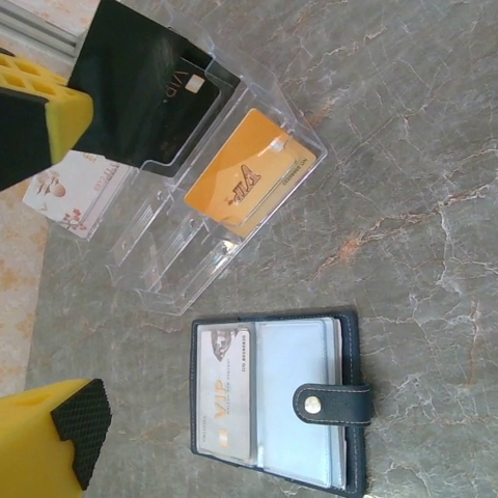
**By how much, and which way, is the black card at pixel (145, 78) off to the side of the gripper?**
9.5 centimetres left

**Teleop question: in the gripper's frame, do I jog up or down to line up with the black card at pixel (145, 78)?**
up

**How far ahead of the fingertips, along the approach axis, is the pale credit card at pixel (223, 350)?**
roughly 16.8 centimetres

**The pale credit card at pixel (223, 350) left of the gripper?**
yep

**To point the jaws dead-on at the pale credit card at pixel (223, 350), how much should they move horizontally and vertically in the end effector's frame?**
6.1 centimetres left, then 12.9 centimetres down

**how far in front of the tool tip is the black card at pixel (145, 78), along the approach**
roughly 18.9 centimetres

